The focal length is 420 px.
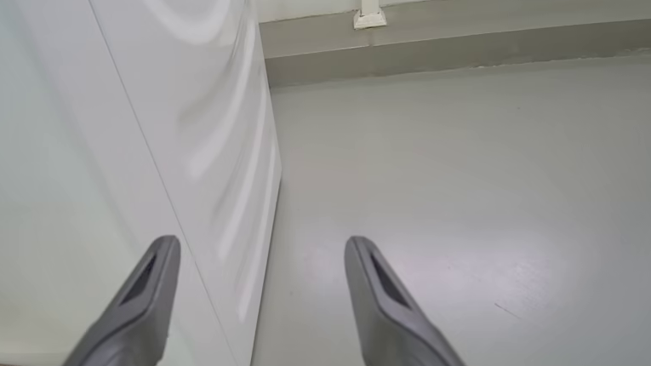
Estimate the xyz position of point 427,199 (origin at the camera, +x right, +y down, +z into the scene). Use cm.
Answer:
(14.3, 2.4, 63.9)

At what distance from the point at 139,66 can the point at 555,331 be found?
47.3cm

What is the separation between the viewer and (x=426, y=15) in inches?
39.28

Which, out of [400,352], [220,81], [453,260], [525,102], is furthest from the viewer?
[525,102]

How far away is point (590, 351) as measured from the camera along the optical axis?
1.488 feet

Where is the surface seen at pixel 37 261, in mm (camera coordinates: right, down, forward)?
(-169, 47, 221)

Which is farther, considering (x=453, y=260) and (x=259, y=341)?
(x=453, y=260)

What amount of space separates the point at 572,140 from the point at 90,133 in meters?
0.722

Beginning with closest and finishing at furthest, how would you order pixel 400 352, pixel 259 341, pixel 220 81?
pixel 400 352, pixel 220 81, pixel 259 341

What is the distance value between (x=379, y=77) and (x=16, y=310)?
2.664 ft

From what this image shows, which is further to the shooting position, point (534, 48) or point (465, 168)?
point (534, 48)

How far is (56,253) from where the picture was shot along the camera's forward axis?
0.705 feet

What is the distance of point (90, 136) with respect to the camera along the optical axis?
0.173 metres

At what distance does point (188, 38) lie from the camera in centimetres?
29.2

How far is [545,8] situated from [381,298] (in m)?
1.051

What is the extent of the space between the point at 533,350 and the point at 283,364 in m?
0.251

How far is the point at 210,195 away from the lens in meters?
0.332

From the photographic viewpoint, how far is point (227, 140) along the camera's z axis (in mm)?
382

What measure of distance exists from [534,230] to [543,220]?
2.3 centimetres

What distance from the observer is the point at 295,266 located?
0.558 m

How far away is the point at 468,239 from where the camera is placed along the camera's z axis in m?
0.576

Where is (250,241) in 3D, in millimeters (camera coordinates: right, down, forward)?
(-83, 65, 461)

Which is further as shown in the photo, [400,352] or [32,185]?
[32,185]
